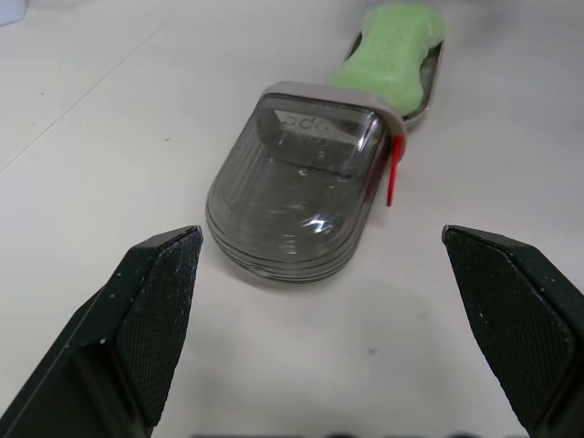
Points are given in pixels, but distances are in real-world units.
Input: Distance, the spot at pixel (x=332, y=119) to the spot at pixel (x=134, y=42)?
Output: About 0.234 meters, straight-line.
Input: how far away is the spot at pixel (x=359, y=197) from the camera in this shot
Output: Close to 0.144 meters.
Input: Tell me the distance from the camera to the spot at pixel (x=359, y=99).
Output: 0.150 meters.
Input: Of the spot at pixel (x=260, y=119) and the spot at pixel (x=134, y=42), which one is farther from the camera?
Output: I'd go with the spot at pixel (x=134, y=42).
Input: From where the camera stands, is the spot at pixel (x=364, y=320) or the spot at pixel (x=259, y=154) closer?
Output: Pretty sure it's the spot at pixel (x=364, y=320).
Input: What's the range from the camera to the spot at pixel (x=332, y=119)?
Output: 0.150 meters or so.
